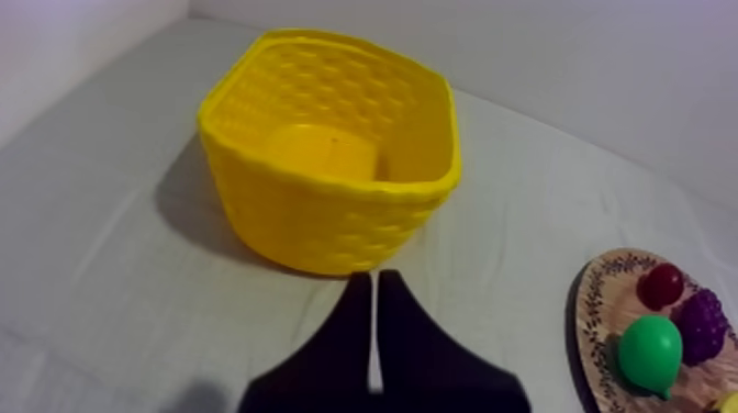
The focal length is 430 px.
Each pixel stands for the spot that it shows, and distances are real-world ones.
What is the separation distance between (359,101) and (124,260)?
0.293m

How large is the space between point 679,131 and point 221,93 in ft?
2.518

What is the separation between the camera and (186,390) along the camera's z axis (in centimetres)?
24.8

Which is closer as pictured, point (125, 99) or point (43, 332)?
point (43, 332)

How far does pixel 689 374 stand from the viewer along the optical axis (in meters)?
0.351

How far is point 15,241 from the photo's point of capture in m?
0.279

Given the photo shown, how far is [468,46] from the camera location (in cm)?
62.4

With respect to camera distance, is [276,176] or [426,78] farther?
[426,78]

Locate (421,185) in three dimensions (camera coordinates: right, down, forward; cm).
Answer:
(3.5, -1.6, 27.9)

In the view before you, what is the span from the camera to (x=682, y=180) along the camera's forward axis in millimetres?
687

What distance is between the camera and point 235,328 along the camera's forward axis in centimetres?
29.4

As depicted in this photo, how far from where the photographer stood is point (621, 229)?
0.523 metres

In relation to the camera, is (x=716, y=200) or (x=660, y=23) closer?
(x=660, y=23)

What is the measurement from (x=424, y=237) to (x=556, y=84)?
0.409 metres

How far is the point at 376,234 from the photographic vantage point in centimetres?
30.6

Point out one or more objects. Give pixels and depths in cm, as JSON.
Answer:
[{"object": "pear", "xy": [650, 355], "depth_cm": 30.1}, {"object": "wooden board", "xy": [593, 288], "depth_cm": 41.0}, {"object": "yellow basket", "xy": [328, 233], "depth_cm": 29.8}, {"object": "grapes", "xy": [705, 325], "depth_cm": 34.5}, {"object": "small red fruit", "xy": [661, 287], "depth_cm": 40.3}]

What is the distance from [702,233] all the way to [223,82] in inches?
30.94

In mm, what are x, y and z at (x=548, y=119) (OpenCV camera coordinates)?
(311, -157, 676)
